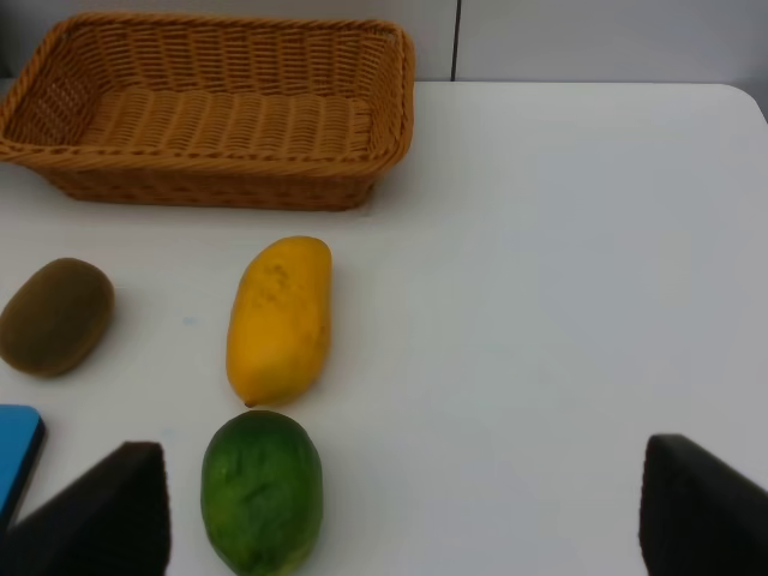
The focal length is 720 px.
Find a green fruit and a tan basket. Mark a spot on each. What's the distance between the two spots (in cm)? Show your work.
Green fruit: at (262, 474), depth ≈ 32.8 cm
Tan basket: at (139, 108), depth ≈ 60.5 cm
Gap in the image plane ≈ 27.7 cm
Depth gap = 60.5 - 32.8 = 27.7 cm
Total distance = sqrt(gap in the image plane^2 + depth gap^2) = sqrt(27.7^2 + 27.7^2) = 39.2 cm
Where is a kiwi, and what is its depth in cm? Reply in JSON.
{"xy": [57, 317], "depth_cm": 42.8}
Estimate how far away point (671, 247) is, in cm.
50.7
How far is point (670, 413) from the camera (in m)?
0.42
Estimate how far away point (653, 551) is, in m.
0.11
